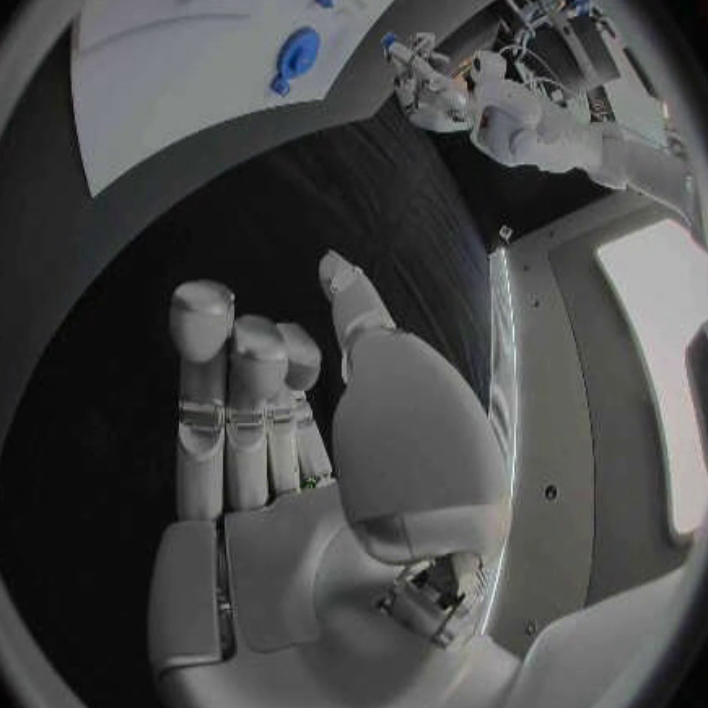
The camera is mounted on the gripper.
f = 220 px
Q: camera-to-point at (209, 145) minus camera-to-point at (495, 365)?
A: -1520 mm.
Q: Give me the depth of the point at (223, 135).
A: 196 mm.
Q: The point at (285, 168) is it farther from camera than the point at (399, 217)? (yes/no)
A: No.
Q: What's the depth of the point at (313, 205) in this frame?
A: 765 mm.
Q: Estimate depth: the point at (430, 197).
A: 1555 mm.
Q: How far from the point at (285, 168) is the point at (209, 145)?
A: 635 mm.
